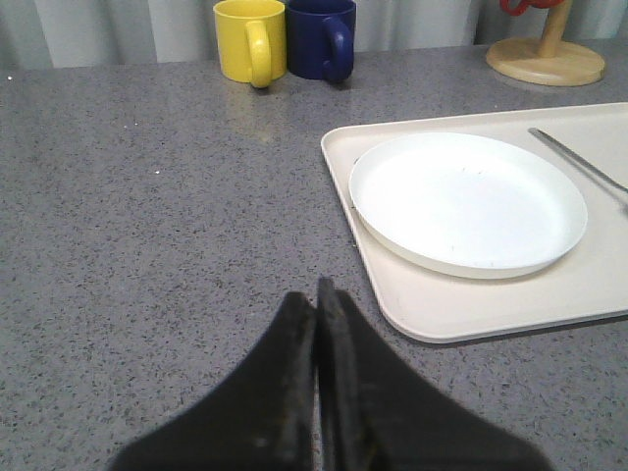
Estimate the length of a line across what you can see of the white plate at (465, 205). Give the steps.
True size ≈ 18.1 cm
Edge pixels: (350, 179), (582, 231)
Size in the image = √((582 - 350)² + (231 - 179)²) = 238 px
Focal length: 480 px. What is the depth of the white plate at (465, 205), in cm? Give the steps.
Distance = focal length · true size / size in the image = 480 · 18.1 / 238 = 36.5 cm
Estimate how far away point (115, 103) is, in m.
0.561
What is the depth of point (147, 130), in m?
0.511
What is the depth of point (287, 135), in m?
0.502
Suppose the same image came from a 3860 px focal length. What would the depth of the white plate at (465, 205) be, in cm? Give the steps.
Distance = focal length · true size / size in the image = 3860 · 18.1 / 238 = 293.6 cm
